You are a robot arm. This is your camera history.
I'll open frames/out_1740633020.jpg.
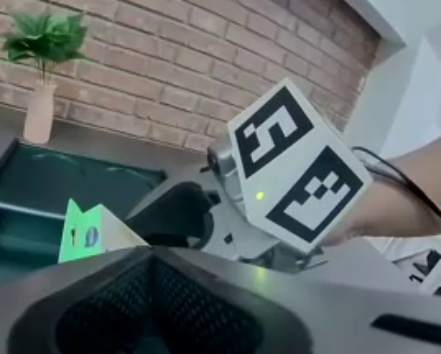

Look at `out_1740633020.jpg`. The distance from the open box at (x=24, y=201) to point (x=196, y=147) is 64.6cm.
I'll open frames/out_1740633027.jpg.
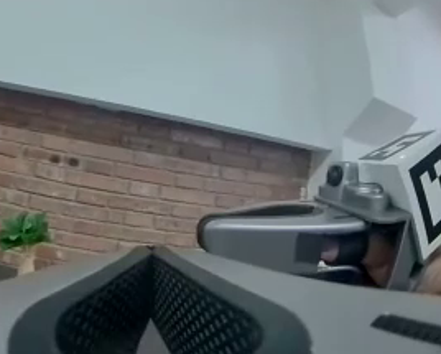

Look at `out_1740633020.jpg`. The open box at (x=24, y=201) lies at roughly 21.0cm from the camera.
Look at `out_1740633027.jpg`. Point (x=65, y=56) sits 64.5cm from the camera.
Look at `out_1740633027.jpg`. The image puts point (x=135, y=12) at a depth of 73.4cm.
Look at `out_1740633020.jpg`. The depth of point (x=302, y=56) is 82.7cm.
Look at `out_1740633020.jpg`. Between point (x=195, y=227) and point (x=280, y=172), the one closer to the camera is point (x=280, y=172).
